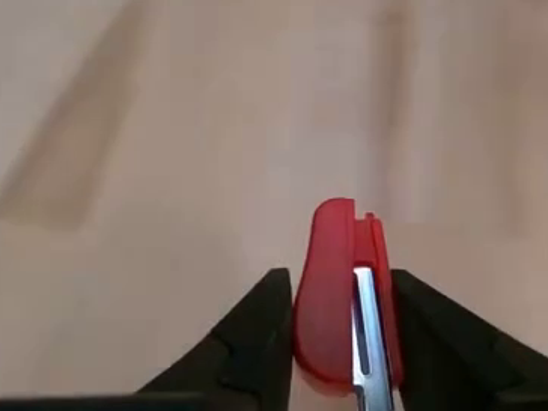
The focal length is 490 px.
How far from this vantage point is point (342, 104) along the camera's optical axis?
6.55 inches

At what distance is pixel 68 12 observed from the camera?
19.4 cm

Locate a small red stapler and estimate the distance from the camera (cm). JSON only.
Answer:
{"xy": [339, 309], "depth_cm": 9.4}

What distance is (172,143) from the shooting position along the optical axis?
16.3 centimetres

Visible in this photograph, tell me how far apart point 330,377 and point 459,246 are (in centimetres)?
7.2

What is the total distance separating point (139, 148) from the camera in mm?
163

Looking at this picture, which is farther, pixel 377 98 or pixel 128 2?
pixel 128 2

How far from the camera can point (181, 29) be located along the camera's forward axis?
0.611ft

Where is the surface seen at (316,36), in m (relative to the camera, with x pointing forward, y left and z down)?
(0.181, -0.016, -0.063)

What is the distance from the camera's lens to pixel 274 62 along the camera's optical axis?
0.176 m

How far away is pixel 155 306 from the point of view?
13.9 cm

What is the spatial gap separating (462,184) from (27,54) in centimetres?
16.2

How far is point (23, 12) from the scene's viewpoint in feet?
0.639

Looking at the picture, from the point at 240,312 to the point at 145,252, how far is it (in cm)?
7.1

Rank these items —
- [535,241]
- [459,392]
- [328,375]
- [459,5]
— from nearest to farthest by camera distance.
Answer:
[459,392], [328,375], [535,241], [459,5]

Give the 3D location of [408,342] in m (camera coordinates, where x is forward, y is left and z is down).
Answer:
(0.084, -0.024, 0.024)

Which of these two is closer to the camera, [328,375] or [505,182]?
[328,375]

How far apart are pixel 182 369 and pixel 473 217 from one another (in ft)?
0.361
